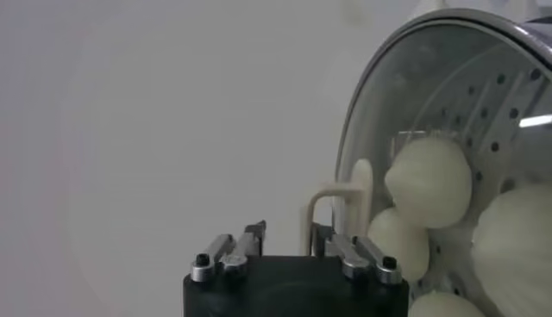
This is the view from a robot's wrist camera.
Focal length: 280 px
Measured from the camera, the spot at pixel (297,122) is 0.51 m away.
The actual distance between the spot at pixel (103,190) and the spot at pixel (30,144) is close to 0.15 m.
As the crow flies, the spot at pixel (215,223) to the spot at pixel (125,292) is 0.21 m.
